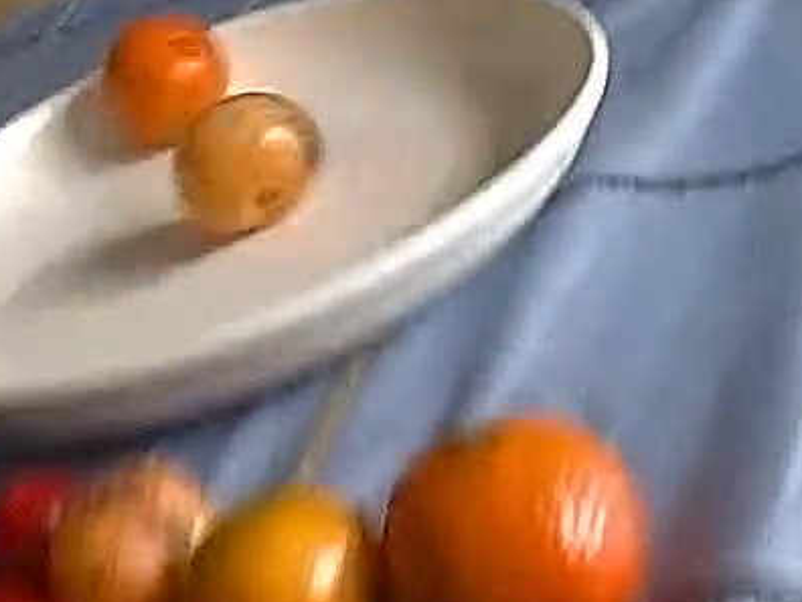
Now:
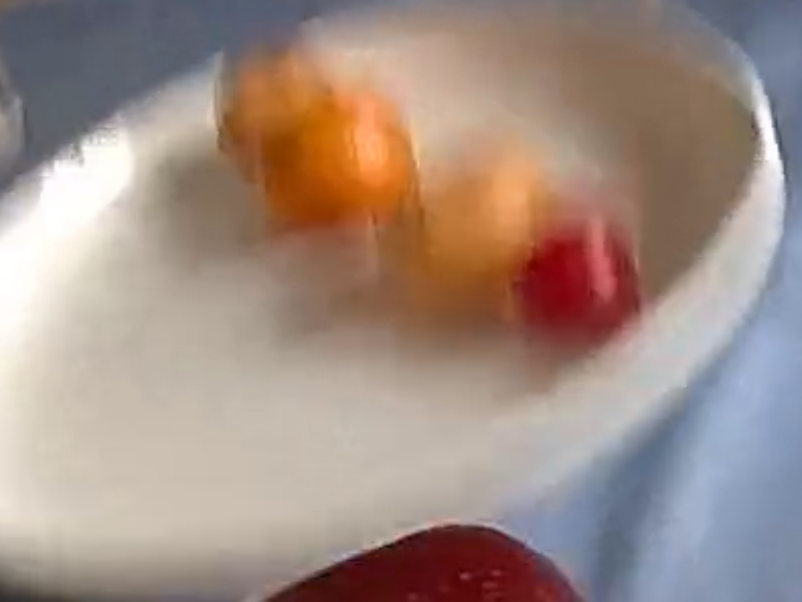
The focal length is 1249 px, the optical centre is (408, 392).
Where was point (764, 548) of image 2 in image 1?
[596, 369]
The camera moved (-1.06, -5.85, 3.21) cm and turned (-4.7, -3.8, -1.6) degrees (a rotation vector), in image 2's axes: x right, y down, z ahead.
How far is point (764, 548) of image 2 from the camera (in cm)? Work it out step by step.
Same point in image 1: (596, 369)
Lens distortion: too large to triangulate
Depth: about 24.5 cm
